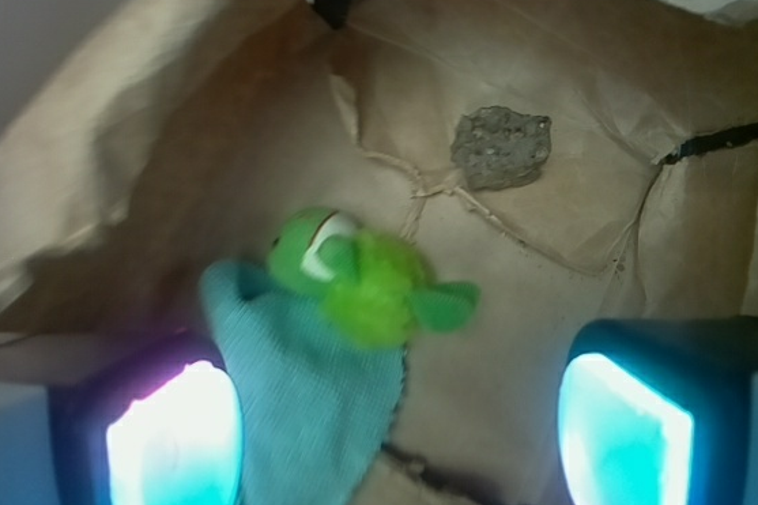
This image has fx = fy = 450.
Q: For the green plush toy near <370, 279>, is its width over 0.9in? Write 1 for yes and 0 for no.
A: 1
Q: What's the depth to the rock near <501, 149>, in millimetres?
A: about 180mm
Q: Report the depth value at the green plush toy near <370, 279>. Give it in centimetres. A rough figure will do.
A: about 16cm
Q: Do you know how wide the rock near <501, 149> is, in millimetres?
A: about 40mm
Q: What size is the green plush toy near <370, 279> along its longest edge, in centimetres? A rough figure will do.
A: about 7cm
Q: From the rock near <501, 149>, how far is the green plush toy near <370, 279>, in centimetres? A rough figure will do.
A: about 7cm
